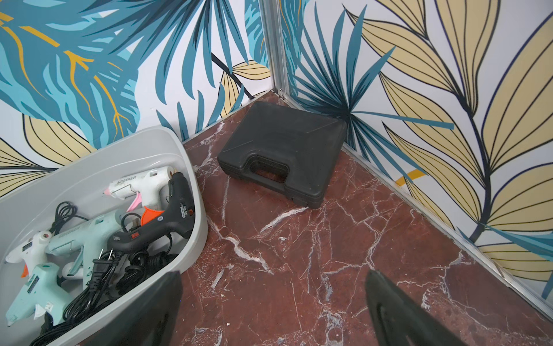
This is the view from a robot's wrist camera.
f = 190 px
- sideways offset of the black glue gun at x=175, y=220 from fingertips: Left by 0.19 meters.
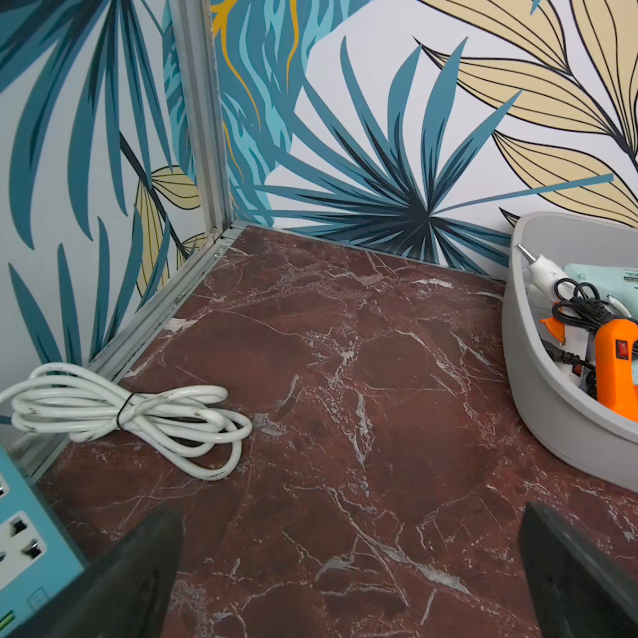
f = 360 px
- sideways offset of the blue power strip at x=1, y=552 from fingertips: Left by 0.20 meters.
